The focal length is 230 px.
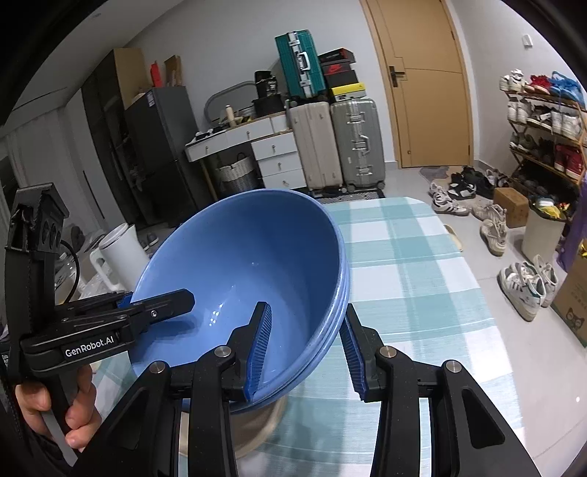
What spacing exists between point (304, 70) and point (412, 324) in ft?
6.432

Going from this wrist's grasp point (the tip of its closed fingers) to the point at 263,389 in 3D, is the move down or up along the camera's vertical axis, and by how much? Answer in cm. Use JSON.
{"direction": "down", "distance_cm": 2.2}

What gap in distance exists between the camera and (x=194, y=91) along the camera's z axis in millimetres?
1866

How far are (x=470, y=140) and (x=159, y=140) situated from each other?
3.515 meters

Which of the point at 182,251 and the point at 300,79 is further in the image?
the point at 300,79

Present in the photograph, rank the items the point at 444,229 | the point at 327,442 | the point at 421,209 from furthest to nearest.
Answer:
1. the point at 421,209
2. the point at 444,229
3. the point at 327,442

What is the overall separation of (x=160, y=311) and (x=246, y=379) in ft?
0.406

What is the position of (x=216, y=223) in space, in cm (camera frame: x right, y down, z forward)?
(-8.6, -2.8, 20.7)

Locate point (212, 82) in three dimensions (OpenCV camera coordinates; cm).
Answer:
(-101.7, -188.7, 179.8)

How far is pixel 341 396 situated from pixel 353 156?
1883mm

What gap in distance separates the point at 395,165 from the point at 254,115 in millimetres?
1632

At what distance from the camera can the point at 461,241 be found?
1.103 metres

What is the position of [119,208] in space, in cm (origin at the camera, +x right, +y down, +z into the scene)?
(-259.1, -60.5, 231.2)

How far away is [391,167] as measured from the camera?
231.8cm

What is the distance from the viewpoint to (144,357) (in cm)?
12.5

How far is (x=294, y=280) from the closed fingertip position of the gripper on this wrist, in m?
0.055

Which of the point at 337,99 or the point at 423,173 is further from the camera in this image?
the point at 423,173

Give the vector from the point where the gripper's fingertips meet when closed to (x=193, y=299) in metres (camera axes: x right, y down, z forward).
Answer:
(-0.096, 0.004, 0.044)

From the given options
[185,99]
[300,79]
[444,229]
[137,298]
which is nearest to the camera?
[137,298]

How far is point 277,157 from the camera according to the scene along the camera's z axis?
6.210 ft

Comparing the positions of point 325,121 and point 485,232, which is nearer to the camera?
point 485,232

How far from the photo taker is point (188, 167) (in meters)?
2.030

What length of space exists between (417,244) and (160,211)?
2.783m

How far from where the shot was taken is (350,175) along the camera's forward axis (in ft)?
6.220

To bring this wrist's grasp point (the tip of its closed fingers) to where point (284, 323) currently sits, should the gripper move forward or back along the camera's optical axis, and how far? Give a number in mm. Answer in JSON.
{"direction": "forward", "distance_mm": 36}

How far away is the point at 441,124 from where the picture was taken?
6.239ft

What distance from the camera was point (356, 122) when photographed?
5.238 feet
